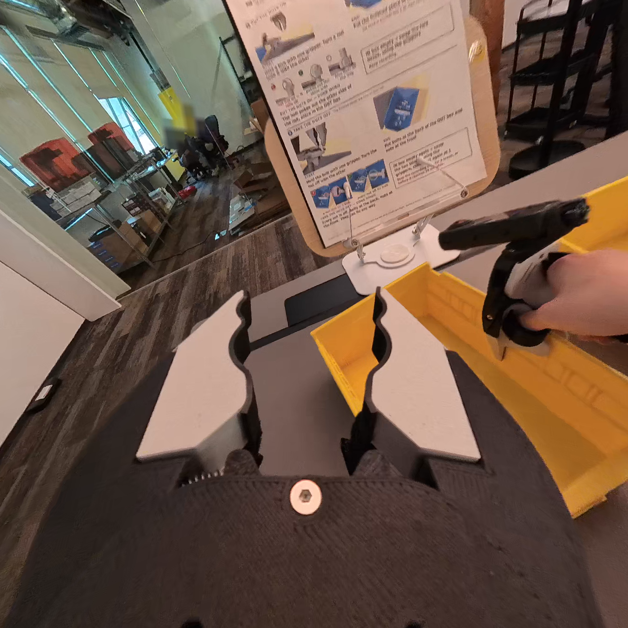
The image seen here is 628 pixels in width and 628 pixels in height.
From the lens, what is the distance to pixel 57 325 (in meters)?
2.584

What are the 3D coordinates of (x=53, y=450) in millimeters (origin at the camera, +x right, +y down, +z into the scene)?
(-1690, 887, 1707)

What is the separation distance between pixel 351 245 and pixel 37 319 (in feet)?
10.846

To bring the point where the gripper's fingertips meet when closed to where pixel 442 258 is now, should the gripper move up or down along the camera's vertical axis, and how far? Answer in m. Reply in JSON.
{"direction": "up", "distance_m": 0.099}

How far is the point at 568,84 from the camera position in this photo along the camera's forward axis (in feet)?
7.481

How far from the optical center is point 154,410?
71 millimetres

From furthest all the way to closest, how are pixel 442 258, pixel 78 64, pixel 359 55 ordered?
pixel 78 64
pixel 442 258
pixel 359 55

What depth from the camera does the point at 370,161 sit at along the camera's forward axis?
0.417m

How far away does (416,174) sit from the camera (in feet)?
1.394

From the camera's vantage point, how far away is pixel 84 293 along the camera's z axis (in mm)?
2710

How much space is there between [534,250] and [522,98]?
3.567 metres

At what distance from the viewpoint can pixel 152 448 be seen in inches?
2.45

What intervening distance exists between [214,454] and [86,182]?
3854 mm

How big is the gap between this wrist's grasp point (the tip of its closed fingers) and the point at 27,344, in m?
3.286

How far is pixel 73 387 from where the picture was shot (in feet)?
7.034

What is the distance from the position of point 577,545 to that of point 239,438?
7.3cm

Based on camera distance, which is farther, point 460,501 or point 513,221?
point 513,221

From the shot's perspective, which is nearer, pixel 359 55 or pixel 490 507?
pixel 490 507

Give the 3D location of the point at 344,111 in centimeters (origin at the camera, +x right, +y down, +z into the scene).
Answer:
(4.5, -29.8, 38.9)

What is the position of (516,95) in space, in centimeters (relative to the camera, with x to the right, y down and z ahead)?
(201.5, -217.8, 262.4)

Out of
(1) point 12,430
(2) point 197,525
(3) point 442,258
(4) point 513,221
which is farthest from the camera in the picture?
(1) point 12,430

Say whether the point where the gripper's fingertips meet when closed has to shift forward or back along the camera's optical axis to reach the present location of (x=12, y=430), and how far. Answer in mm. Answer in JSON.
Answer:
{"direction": "forward", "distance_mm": 1884}

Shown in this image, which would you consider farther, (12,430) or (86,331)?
(86,331)

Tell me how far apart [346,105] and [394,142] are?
89 mm

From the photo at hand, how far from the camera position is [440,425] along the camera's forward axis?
0.219ft

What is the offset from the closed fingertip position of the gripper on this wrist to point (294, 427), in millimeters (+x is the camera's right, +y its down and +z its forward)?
(-30, 194, 264)

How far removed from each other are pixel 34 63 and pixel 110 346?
473.5cm
